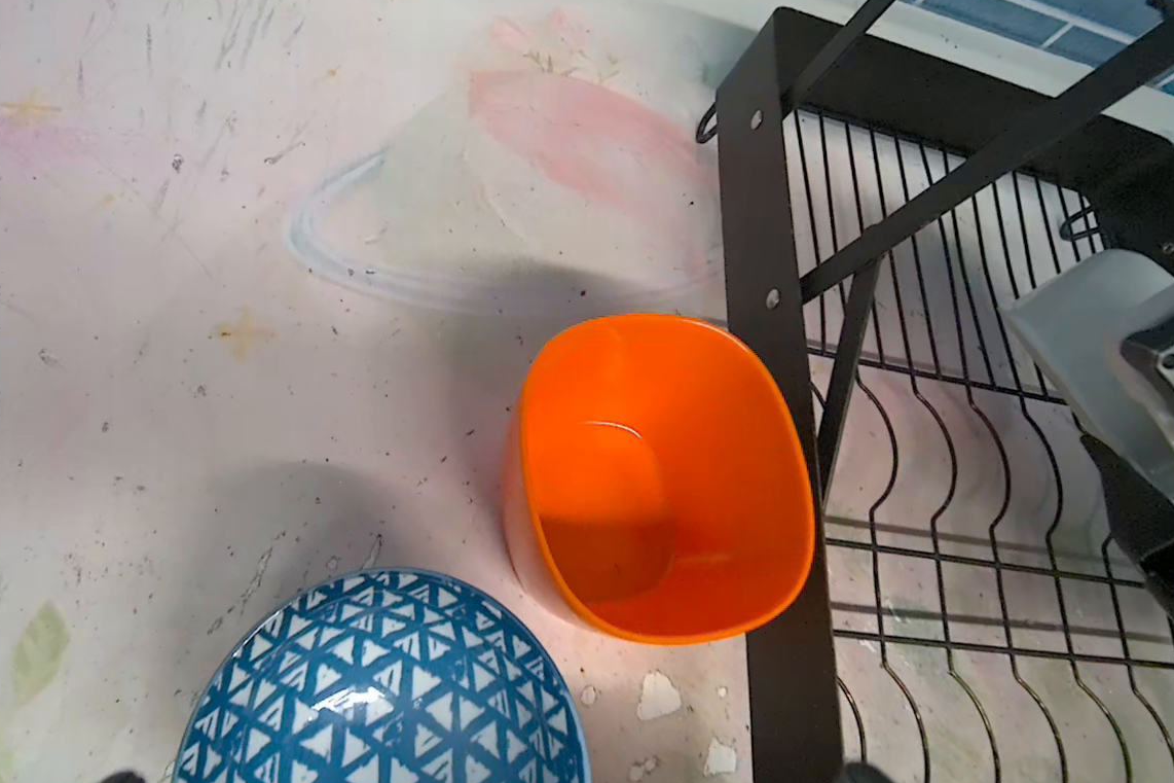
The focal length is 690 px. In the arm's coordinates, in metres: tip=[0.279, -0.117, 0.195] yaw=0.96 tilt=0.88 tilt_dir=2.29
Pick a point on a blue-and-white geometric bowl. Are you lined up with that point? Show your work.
Blue-and-white geometric bowl: pixel (383, 780)
Where the gripper would land, going straight down: (355, 715)
Gap right in the picture ≈ 0.011 m
Gap up in the picture ≈ -0.019 m
Picture right, in the arm's axes = (cos(yaw), sin(yaw)) = (cos(0.96), sin(0.96)) = (0.574, 0.819)
Picture up, in the arm's axes = (-sin(yaw), cos(yaw)) = (-0.819, 0.574)
Move = gap right · picture right + gap up · picture up = 0.011 · (0.574, 0.819) + (-0.019) · (-0.819, 0.574) = (0.022, -0.002) m
Goal = tip + move = (0.279, -0.117) + (0.022, -0.002) = (0.301, -0.119) m
Distance to move = √(0.022² + (-0.002)²) = 0.022 m
Lined up (within 0.02 m)? 0.022 ≥ 0.02, so no
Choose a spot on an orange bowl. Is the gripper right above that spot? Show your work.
Orange bowl: pixel (658, 492)
Where the gripper would land, going straight down: (355, 715)
Gap right in the picture ≈ 0.138 m
Gap up in the picture ≈ 0.087 m
Picture right, in the arm's axes = (cos(yaw), sin(yaw)) = (cos(0.96), sin(0.96)) = (0.574, 0.819)
Picture up, in the arm's axes = (-sin(yaw), cos(yaw)) = (-0.819, 0.574)
Move = gap right · picture right + gap up · picture up = 0.138 · (0.574, 0.819) + 0.087 · (-0.819, 0.574) = (0.008, 0.163) m
Goal = tip + move = (0.279, -0.117) + (0.008, 0.163) = (0.287, 0.046) m
Distance to move = √(0.008² + 0.163²) = 0.163 m
Lined up (within 0.02 m)? 0.163 ≥ 0.02, so no
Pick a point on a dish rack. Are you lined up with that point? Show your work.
Dish rack: pixel (1035, 642)
Where the gripper would land, going straight down: (355, 715)
Gap right in the picture ≈ 0.336 m
Gap up in the picture ≈ 0.026 m
Picture right, in the arm's axes = (cos(yaw), sin(yaw)) = (cos(0.96), sin(0.96)) = (0.574, 0.819)
Picture up, in the arm's axes = (-sin(yaw), cos(yaw)) = (-0.819, 0.574)
Move = gap right · picture right + gap up · picture up = 0.336 · (0.574, 0.819) + 0.026 · (-0.819, 0.574) = (0.172, 0.290) m
Goal = tip + move = (0.279, -0.117) + (0.172, 0.290) = (0.451, 0.173) m
Distance to move = √(0.172² + 0.290²) = 0.337 m
Lined up (within 0.02 m)? 0.337 ≥ 0.02, so no
